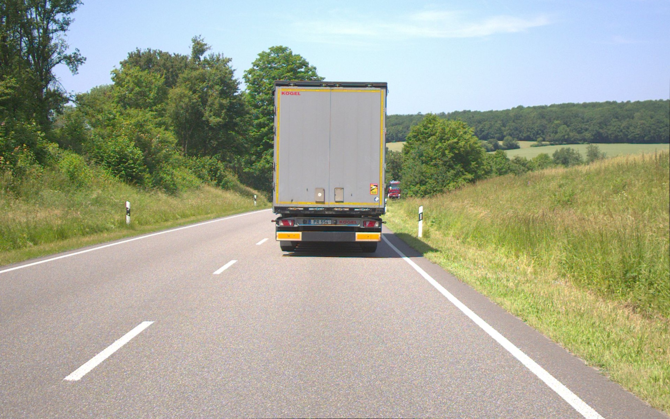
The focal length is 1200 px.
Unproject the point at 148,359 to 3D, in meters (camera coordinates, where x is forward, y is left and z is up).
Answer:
(10.62, 1.63, -1.36)

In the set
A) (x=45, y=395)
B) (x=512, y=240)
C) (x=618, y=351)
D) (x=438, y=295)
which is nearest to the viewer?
(x=45, y=395)

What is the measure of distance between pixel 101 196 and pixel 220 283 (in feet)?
114

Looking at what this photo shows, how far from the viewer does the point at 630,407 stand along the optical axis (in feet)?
27.8

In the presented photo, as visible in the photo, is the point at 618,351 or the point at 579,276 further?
the point at 579,276

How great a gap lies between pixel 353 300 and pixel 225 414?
8.55 m

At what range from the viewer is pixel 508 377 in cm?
984

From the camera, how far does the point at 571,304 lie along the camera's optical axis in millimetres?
16042

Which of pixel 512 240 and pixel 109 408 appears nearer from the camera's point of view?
pixel 109 408

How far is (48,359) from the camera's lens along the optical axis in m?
10.6

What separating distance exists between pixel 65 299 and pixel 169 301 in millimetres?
1403

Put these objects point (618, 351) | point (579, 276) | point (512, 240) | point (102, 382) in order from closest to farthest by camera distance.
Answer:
point (102, 382) → point (618, 351) → point (579, 276) → point (512, 240)

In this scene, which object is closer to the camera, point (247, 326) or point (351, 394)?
point (351, 394)

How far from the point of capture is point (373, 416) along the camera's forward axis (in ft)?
26.7

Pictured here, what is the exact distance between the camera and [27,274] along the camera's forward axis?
20529mm

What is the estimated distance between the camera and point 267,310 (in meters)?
15.1

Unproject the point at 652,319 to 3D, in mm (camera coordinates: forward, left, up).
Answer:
(14931, -3993, -1417)

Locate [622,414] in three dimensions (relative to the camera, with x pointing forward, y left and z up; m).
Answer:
(8.23, -1.99, -1.43)

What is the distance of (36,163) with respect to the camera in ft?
153

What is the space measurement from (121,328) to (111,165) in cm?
5177

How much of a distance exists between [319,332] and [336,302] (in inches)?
137

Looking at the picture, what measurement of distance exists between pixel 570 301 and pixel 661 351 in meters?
5.36

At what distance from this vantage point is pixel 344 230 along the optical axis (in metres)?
28.4
